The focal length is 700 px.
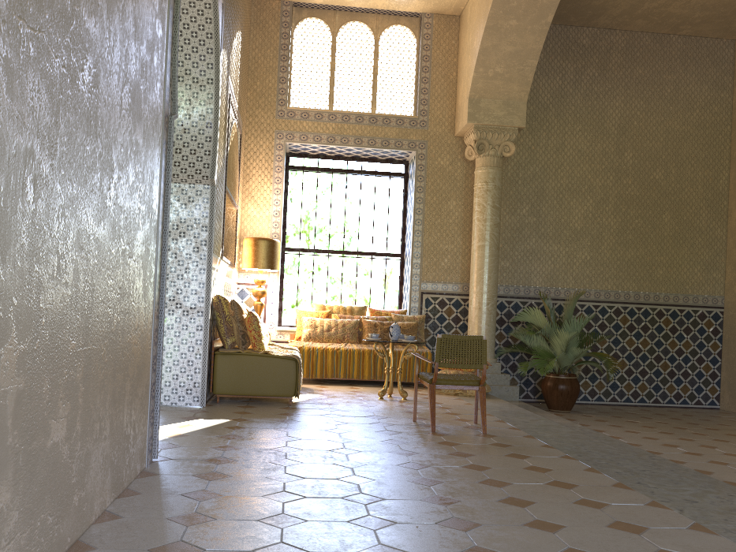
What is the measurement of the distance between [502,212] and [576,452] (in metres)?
8.47

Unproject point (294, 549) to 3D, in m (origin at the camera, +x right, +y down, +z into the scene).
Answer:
(-0.43, 1.61, 4.05)

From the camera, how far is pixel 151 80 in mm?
5563

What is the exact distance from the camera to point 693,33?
15.9m

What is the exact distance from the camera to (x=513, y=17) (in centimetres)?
1314

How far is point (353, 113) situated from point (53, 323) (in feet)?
40.3

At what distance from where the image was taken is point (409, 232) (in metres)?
15.5

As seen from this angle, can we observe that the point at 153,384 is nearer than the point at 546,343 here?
Yes

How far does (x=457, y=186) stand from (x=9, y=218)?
1298 cm

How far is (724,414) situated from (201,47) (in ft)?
41.6

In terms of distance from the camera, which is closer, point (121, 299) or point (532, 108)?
point (121, 299)

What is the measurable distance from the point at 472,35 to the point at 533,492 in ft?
35.3

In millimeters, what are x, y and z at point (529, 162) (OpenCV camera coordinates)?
(3544, -2491, 15500)

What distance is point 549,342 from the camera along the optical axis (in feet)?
46.5

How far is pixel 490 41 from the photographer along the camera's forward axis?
13.5 meters

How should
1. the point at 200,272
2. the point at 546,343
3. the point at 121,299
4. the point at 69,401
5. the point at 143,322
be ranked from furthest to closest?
the point at 546,343, the point at 200,272, the point at 143,322, the point at 121,299, the point at 69,401

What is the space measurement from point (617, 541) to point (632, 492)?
1509 mm

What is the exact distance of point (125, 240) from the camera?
16.0 ft

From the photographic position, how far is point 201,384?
9.61 m

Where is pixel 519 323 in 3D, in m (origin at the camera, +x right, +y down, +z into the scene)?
(3.31, 1.05, 15.30)

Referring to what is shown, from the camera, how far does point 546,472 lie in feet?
21.2

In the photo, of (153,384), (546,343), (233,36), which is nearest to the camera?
(153,384)

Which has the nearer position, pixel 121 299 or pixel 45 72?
pixel 45 72
